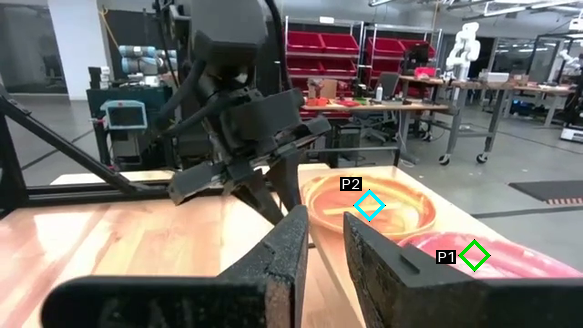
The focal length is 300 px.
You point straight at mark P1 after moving 15.2 cm to the right and 11.1 cm down.
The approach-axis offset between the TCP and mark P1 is 12.2 cm.
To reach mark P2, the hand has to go right.
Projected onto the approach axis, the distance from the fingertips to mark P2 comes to 22.3 cm.
